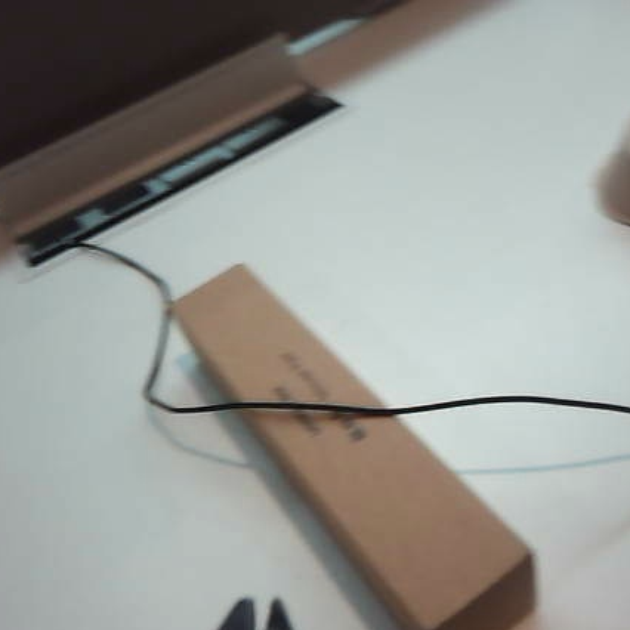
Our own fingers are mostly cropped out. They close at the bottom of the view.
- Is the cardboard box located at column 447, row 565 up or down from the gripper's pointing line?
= down
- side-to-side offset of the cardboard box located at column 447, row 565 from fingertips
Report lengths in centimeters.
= right 6.6
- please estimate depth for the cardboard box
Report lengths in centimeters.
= 32.2
